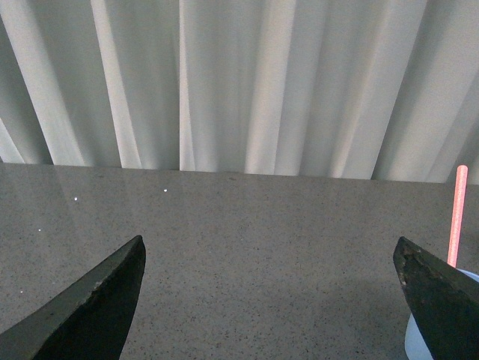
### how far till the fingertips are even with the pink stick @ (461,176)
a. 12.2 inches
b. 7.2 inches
b

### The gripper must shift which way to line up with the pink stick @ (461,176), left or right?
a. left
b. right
b

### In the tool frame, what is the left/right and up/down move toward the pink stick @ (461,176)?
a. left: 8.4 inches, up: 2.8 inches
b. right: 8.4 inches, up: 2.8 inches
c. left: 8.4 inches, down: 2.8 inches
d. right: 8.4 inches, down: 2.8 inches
d

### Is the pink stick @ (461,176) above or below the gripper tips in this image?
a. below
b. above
b

